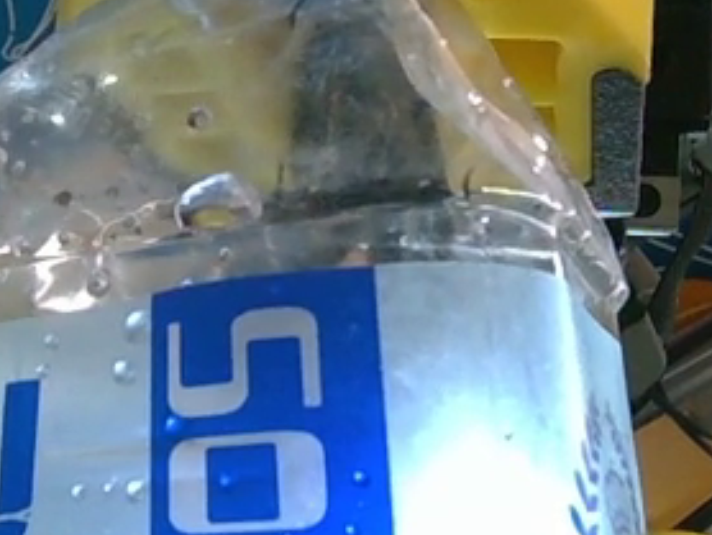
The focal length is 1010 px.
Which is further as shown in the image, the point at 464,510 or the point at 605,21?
the point at 605,21

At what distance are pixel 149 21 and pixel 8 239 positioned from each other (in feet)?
0.063

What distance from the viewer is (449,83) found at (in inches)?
2.81

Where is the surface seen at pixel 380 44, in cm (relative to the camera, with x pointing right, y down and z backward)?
(0.2, -1.6, -7.2)

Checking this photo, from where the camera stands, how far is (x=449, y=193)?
0.216 ft

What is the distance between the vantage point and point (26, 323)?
6.9 cm

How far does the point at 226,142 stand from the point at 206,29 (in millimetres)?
11

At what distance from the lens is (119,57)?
7.2 cm

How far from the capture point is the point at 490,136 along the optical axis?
7.0 cm

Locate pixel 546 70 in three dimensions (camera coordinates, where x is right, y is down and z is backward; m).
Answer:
(0.022, -0.023, -0.116)

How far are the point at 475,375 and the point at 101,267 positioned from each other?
0.083 ft

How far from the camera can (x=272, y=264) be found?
0.062 meters

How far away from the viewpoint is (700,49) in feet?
0.552

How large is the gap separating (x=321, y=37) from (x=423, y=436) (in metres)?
0.030

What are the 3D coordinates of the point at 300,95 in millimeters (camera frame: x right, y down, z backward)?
(-4, -12, -68)

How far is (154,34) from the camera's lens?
0.073m

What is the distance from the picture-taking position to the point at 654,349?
295mm

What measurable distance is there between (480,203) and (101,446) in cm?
2.9

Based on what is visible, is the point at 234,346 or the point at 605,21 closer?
the point at 234,346
